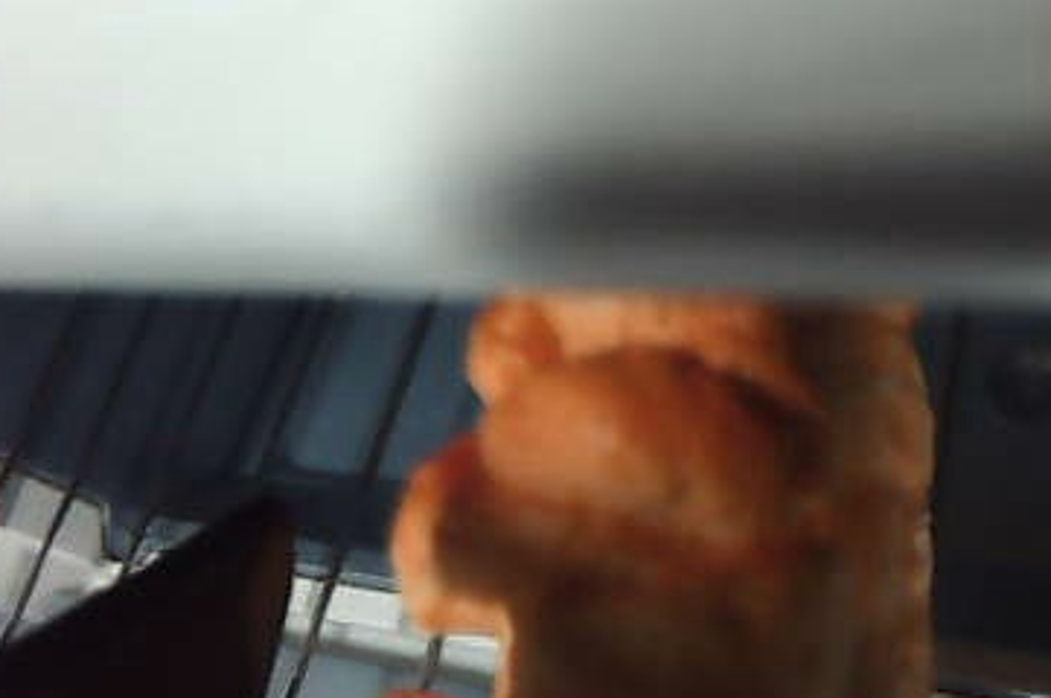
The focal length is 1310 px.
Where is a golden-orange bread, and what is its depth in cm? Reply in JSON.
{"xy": [679, 513], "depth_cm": 9.5}
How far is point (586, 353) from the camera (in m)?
0.101
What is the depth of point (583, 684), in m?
0.094
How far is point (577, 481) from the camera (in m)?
0.097
